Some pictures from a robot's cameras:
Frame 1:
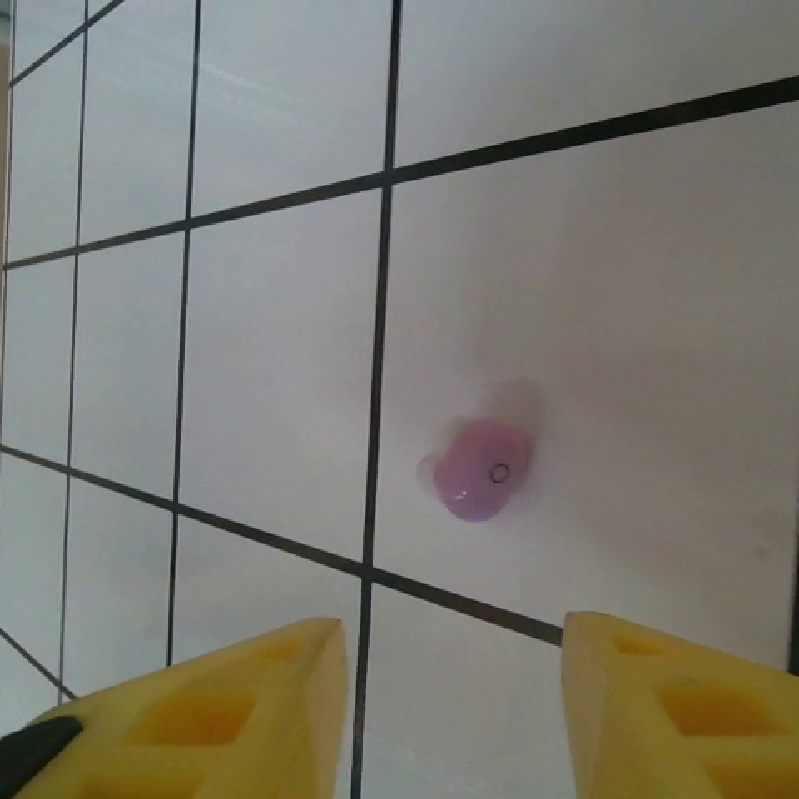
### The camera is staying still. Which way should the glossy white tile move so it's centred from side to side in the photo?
right

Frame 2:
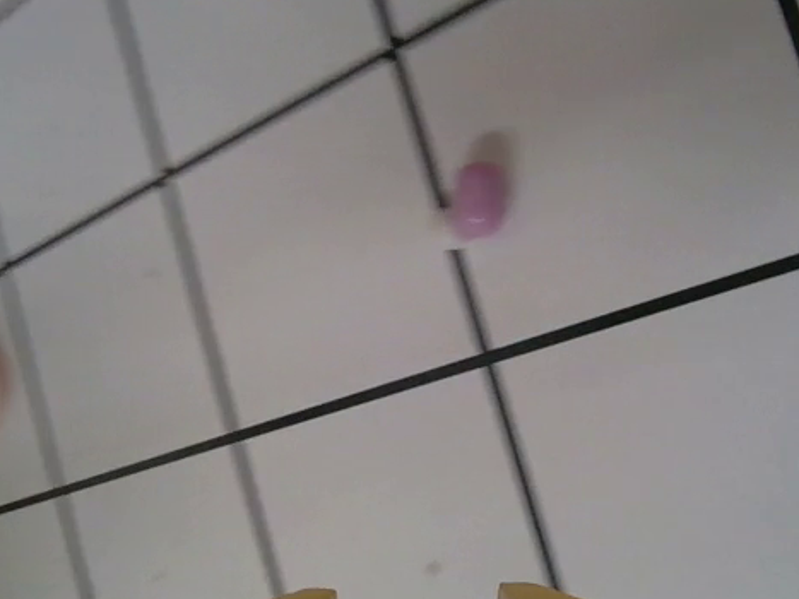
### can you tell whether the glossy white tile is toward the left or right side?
right

